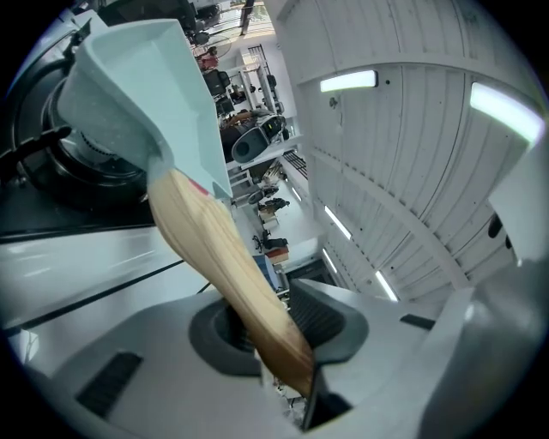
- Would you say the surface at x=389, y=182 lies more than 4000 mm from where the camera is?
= nope
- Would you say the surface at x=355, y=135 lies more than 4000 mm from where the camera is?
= nope
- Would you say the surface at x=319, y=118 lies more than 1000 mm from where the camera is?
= yep
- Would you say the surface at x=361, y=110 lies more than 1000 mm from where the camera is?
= yep
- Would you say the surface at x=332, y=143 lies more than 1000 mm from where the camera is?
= yep
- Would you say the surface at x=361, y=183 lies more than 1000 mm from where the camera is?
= yep
